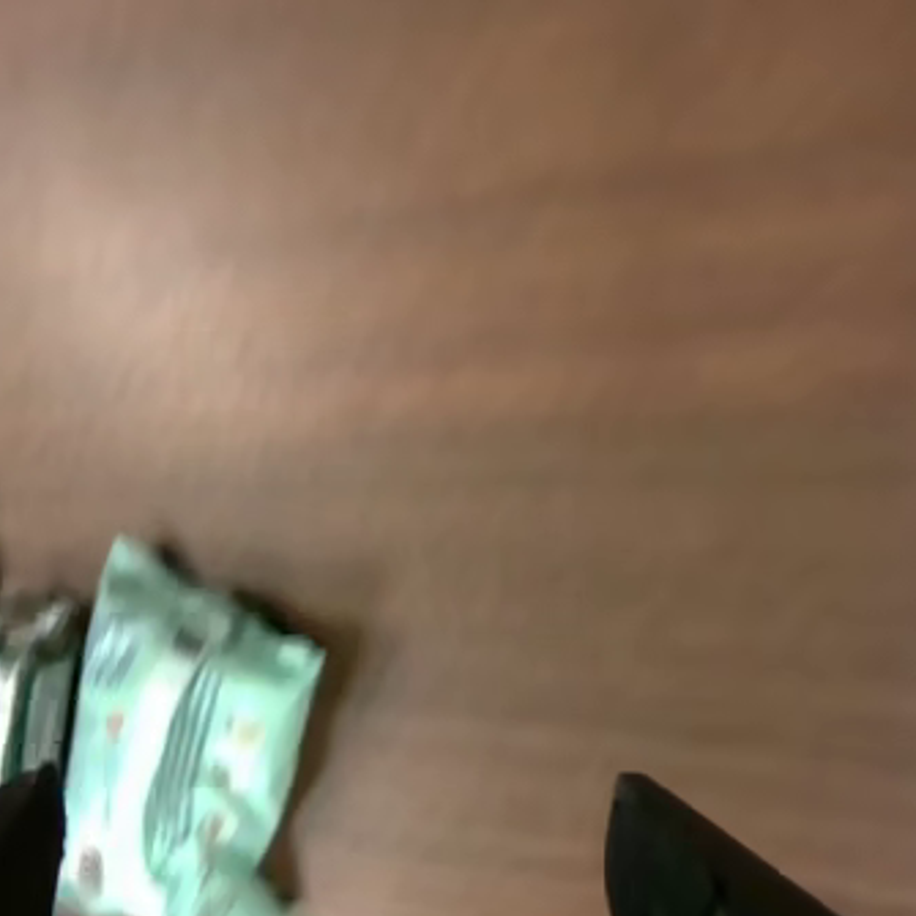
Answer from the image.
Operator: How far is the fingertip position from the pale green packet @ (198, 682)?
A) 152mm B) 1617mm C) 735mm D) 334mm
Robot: A) 152mm
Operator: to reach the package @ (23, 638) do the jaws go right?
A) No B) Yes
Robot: A) No
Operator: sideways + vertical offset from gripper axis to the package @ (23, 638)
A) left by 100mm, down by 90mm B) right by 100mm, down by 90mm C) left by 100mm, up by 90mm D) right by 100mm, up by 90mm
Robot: A) left by 100mm, down by 90mm
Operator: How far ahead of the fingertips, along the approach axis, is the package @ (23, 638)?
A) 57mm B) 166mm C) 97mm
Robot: B) 166mm
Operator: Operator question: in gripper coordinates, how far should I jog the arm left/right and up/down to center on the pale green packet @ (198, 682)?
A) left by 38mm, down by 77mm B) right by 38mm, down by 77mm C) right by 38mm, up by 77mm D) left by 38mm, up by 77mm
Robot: A) left by 38mm, down by 77mm
